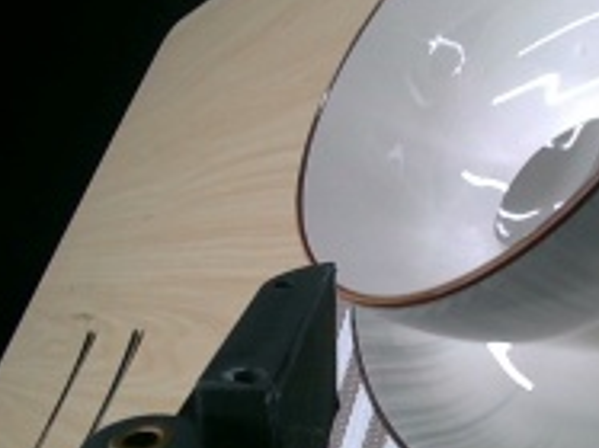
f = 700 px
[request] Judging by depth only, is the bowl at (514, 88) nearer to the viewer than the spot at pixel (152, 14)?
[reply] yes
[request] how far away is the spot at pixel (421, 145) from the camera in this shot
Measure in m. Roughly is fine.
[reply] 0.19 meters
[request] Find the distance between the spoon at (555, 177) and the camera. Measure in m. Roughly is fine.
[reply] 0.18 meters
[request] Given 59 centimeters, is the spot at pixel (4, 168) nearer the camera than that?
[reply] no
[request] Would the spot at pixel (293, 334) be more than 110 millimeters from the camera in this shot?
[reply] no
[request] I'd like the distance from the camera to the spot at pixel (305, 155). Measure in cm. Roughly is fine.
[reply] 19 centimeters
